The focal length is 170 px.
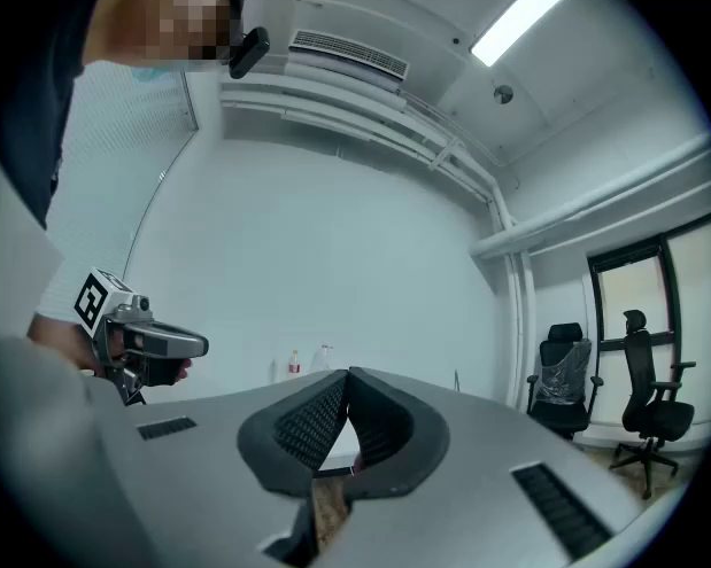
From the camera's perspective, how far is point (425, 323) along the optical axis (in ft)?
4.62

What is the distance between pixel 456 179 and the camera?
5.306 ft

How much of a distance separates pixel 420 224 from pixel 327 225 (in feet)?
3.10

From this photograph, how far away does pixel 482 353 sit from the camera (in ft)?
5.34

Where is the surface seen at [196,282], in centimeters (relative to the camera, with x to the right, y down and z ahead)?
(-99.3, -0.5, 86.0)

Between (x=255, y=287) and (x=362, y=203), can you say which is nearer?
(x=255, y=287)

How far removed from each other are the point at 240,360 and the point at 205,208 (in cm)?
108.4

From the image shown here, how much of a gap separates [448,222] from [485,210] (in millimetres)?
816

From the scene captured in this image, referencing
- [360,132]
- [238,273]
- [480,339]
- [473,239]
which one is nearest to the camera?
[238,273]

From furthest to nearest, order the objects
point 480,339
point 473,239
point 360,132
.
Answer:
point 473,239
point 480,339
point 360,132

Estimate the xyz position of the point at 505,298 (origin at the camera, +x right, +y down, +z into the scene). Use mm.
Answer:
(1845, 186, 1743)

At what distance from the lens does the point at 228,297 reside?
3.037ft

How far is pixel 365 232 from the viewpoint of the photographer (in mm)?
1369

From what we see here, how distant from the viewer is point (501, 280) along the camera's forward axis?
1.83m

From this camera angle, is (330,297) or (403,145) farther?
(403,145)

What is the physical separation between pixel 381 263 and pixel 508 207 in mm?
1854

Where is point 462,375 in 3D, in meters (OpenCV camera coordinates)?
(1.068, 0.919, 1.463)

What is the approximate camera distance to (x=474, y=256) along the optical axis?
1837mm

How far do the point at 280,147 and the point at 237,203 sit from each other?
28.02 inches

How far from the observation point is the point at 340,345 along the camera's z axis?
112.4cm

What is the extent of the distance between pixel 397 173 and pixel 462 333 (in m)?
1.80

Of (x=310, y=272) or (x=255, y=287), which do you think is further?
(x=310, y=272)

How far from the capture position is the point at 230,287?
941mm
